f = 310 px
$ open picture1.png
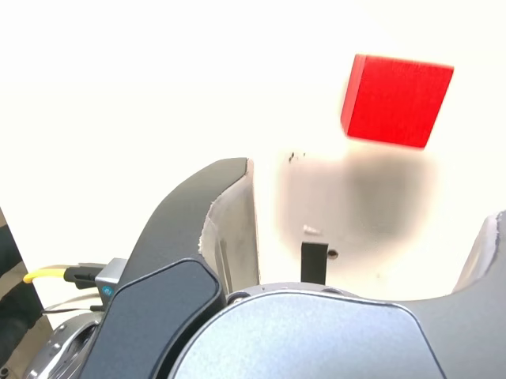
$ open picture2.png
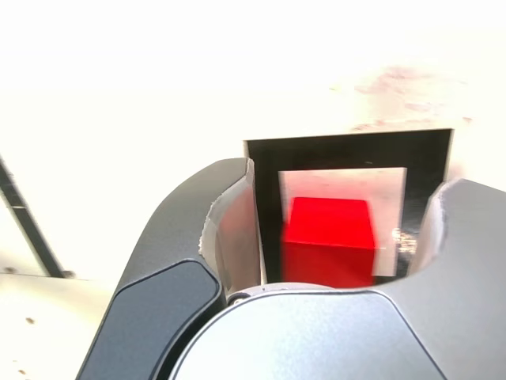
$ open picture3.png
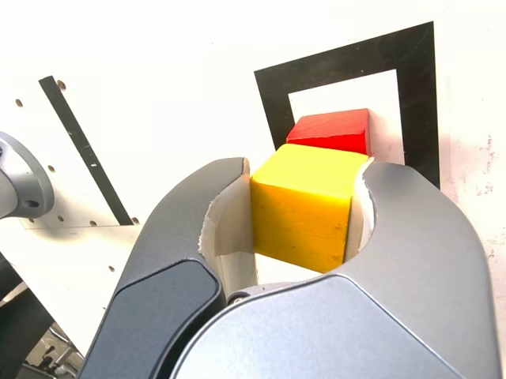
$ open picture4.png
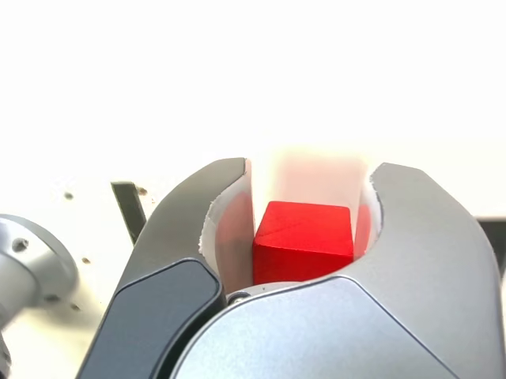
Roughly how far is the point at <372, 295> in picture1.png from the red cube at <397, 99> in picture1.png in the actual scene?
about 16.7 centimeters
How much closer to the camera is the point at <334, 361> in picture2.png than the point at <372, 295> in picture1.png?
20.2 centimeters
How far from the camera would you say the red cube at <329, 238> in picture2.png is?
about 13.9 centimeters
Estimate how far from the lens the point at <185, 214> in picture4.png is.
about 8.7 centimeters
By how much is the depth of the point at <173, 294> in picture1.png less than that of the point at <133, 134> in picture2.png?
11.0 centimeters
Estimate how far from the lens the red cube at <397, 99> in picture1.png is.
about 15.1 centimeters
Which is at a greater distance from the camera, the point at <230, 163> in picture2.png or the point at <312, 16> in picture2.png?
the point at <312, 16> in picture2.png
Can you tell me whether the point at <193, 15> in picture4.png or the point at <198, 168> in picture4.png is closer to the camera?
the point at <193, 15> in picture4.png
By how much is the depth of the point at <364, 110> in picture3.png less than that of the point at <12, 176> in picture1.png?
8.8 centimeters
